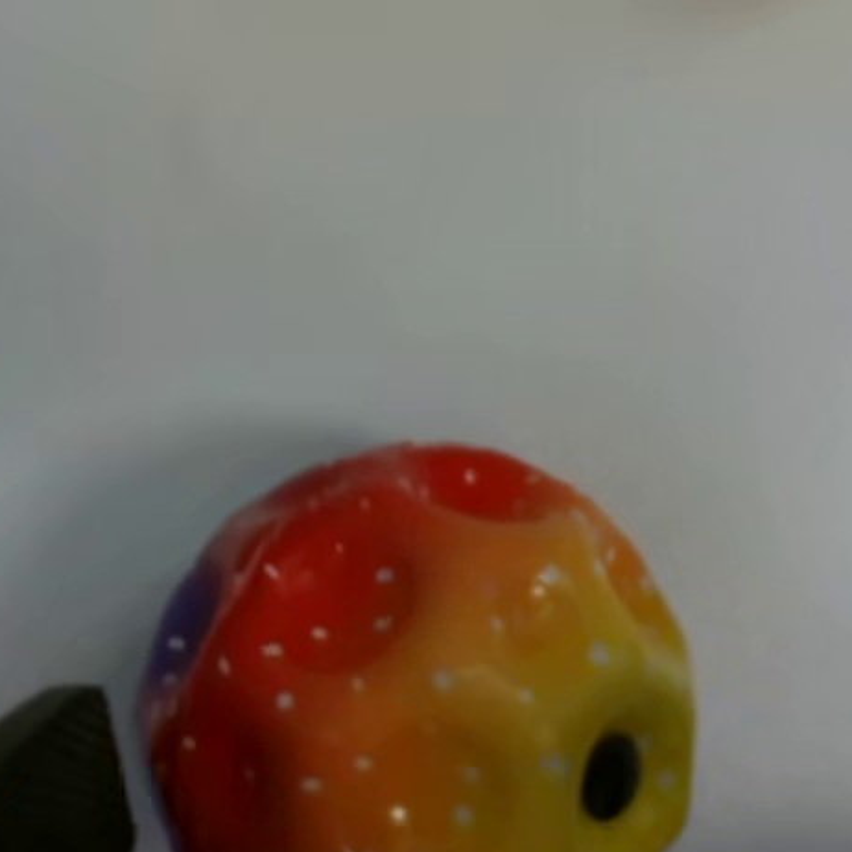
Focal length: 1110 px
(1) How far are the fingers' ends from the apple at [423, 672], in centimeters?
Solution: 2.8
